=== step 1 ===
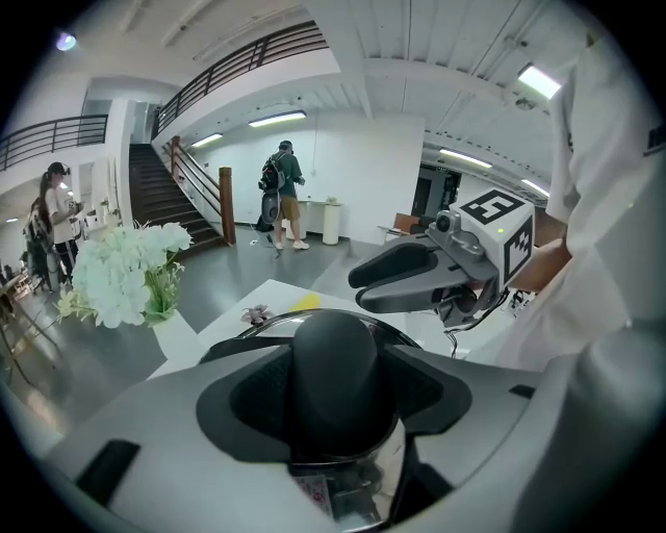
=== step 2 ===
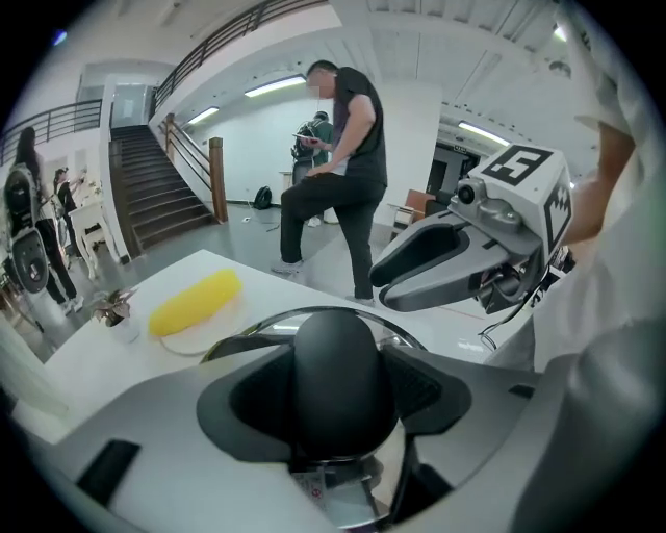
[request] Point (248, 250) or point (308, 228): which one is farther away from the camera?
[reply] Point (308, 228).
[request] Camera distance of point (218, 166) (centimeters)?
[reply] 173cm.
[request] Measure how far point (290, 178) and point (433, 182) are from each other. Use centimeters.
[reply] 537cm.
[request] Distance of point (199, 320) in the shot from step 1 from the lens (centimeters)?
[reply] 101cm.
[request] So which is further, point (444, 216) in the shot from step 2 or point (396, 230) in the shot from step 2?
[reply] Point (396, 230) in the shot from step 2.
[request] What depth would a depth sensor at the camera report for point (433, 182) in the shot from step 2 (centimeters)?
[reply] 486cm.
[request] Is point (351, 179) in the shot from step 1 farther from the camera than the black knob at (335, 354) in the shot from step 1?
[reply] Yes.
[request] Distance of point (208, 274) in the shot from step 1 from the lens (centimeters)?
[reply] 156cm.
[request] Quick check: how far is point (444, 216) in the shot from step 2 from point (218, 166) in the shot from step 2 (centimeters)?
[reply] 279cm.
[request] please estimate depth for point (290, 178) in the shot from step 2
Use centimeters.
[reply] 224cm.
